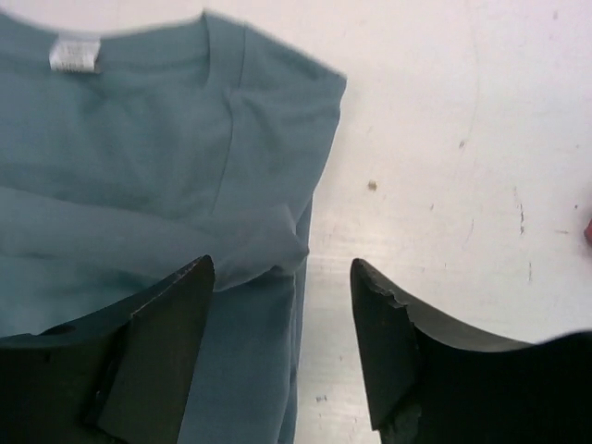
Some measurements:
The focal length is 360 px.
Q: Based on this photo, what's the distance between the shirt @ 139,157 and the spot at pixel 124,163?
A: 9 millimetres
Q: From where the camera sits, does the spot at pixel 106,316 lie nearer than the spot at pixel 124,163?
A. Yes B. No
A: A
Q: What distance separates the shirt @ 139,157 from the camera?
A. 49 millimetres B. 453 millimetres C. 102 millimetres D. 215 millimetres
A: D
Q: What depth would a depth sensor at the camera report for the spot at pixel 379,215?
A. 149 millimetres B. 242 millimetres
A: B
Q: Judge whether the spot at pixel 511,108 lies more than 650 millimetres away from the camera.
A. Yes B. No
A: B
